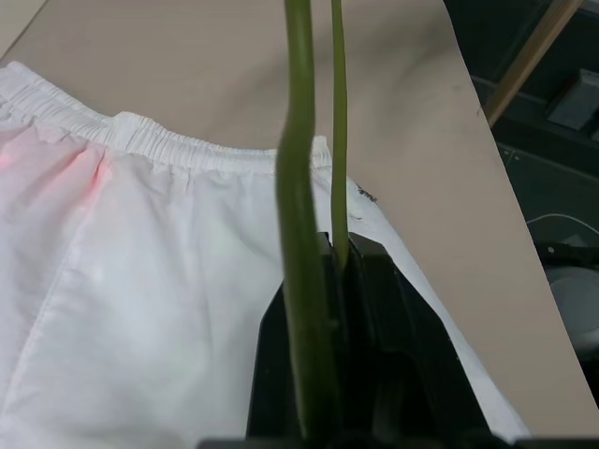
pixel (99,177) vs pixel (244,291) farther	pixel (99,177)
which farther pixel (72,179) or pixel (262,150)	pixel (262,150)
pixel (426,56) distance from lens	34.6 centimeters
